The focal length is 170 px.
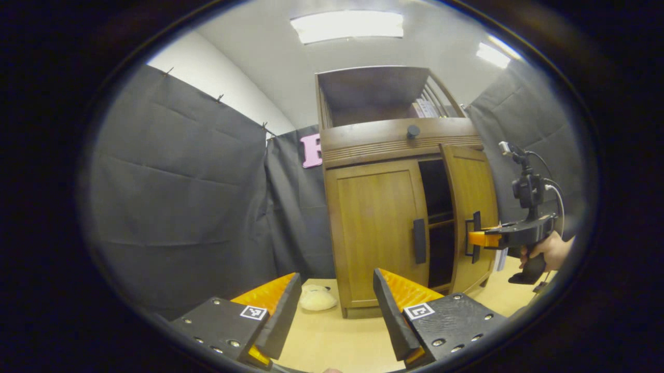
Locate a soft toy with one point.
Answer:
[317,299]

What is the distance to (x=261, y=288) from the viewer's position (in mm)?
90

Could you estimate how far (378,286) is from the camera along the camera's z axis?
10.3 cm

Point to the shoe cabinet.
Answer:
(384, 207)

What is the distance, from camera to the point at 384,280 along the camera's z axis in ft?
0.344

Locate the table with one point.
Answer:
[332,336]

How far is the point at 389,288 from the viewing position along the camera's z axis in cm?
9.1
